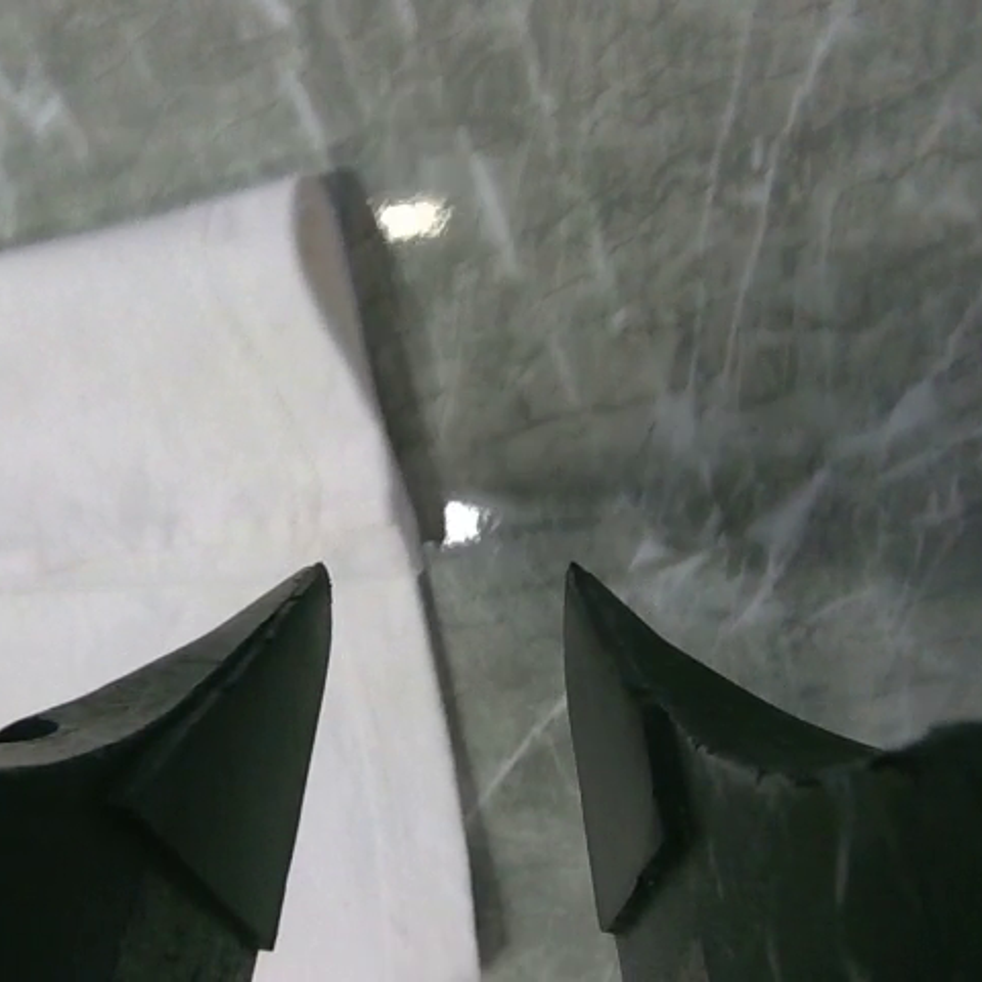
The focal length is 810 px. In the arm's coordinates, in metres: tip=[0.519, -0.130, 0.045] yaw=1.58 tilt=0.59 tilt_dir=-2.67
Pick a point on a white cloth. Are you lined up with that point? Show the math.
White cloth: at (76, 444)
Going straight down, the gripper lands at: (483, 532)
Gap right in the picture ≈ -0.100 m
Gap up in the picture ≈ 0.012 m
Picture right, in the arm's axes = (cos(yaw), sin(yaw)) = (cos(1.58), sin(1.58)) = (-0.009, 1.000)
Picture up, in the arm's axes = (-sin(yaw), cos(yaw)) = (-1.000, -0.009)
Move = gap right × picture right + gap up × picture up = -0.100 × (-0.009, 1.000) + 0.012 × (-1.000, -0.009) = (-0.011, -0.100) m
Goal = tip + move = (0.519, -0.130) + (-0.011, -0.100) = (0.508, -0.230) m
Length of the move = √((-0.011)² + (-0.100)²) = 0.101 m
Lined up (within 0.02 m)? 0.101 ≥ 0.02, so no
